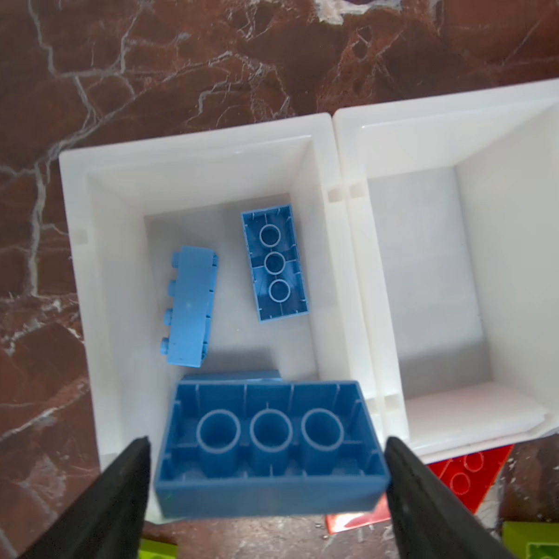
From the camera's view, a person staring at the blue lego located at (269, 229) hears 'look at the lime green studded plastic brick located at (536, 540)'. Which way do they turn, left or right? Right.
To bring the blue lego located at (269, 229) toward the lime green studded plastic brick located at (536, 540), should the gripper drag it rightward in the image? Yes.
